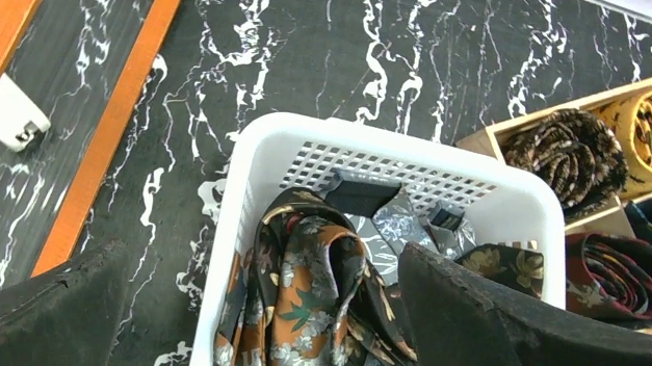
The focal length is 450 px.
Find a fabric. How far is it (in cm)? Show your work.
Pixel: (567, 151)
Endpoints: (536, 125), (612, 196)
Apparent size = sqrt((612 - 536)^2 + (196 - 125)^2) = 104 px
True size: about 9.2 cm
Distance = focal length * true size / apparent size = 450 * 9.2 / 104 = 39.8 cm
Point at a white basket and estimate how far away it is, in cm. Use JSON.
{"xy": [291, 147], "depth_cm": 33.1}
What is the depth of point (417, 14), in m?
0.49
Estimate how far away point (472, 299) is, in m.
0.10
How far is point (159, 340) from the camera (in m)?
0.37
